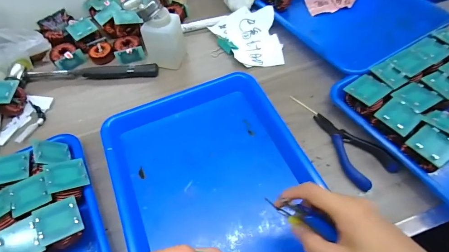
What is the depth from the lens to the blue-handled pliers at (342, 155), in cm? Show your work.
Opposite edges: (313, 116), (400, 167)
Real size across the view ≈ 14.3 cm
Size in pixels = sqrt((400 - 313)^2 + (167 - 116)^2) = 101 px
Focal length ≈ 270 px
Depth = focal length * real size / size in pixels = 270 * 14.3 / 101 = 38.2 cm
